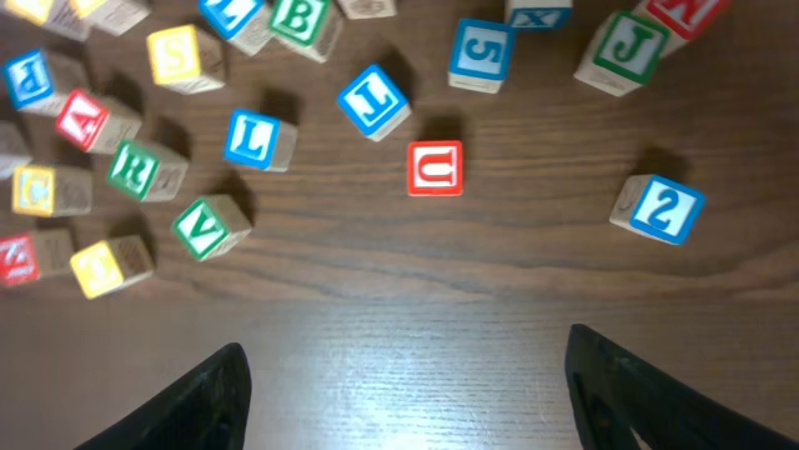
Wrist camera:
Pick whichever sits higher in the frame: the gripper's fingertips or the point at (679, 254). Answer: the point at (679, 254)
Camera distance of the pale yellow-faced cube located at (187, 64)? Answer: 24.1 cm
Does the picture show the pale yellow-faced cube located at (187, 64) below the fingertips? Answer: no
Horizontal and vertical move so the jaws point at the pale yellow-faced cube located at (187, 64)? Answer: 12.6 cm left / 5.8 cm up
